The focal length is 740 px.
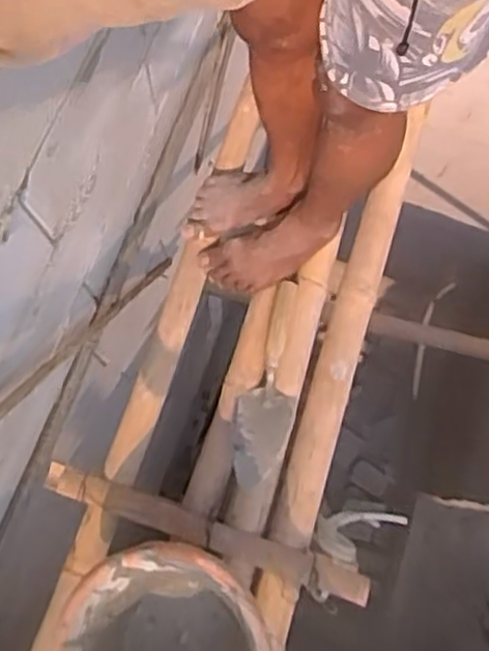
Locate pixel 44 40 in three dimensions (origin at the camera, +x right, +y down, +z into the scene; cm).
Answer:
(-11.2, -15.8, 38.5)

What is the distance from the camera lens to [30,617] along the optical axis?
1.57 metres

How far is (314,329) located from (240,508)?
27.8 centimetres

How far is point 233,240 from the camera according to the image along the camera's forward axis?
1188 millimetres

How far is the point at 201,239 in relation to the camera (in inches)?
47.21

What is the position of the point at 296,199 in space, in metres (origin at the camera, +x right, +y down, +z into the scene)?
(0.080, -0.197, 1.131)

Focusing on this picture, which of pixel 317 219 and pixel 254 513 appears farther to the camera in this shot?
pixel 254 513

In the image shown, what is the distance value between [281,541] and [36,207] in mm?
595

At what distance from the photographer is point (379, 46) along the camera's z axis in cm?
58.7

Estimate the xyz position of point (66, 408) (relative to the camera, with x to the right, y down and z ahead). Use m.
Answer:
(-0.327, 0.137, 1.423)

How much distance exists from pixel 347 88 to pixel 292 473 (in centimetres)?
64.9

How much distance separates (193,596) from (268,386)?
28.8 centimetres

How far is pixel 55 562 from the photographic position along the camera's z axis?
162.9 cm

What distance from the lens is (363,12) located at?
1.869ft

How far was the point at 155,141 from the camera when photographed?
1280mm

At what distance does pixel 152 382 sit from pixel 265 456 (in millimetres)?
198

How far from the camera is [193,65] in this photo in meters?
1.33

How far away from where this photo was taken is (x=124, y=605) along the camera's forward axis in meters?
1.07

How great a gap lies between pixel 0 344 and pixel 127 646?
43.2 cm
